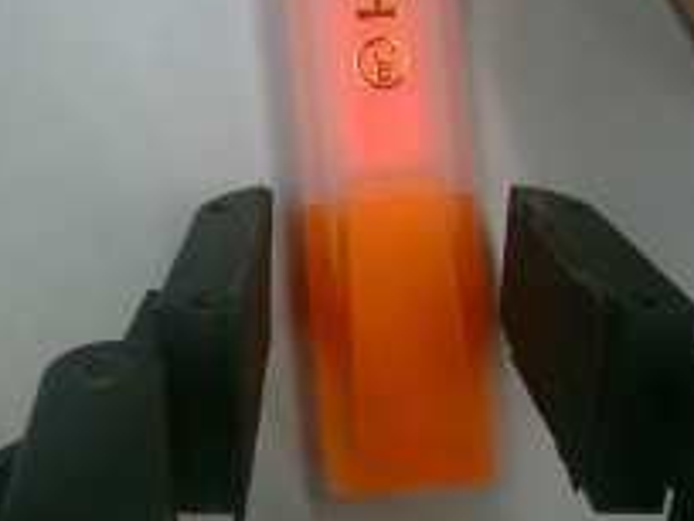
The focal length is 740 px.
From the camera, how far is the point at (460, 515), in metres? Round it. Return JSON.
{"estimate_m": 0.11}
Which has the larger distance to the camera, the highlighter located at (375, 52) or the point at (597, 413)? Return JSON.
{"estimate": "highlighter located at (375, 52)"}
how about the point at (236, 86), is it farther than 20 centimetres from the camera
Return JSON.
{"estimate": false}
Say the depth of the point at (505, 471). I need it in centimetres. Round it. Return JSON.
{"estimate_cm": 11}
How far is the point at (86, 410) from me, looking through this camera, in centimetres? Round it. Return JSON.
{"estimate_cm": 6}
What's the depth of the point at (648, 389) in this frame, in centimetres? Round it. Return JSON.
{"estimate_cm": 7}
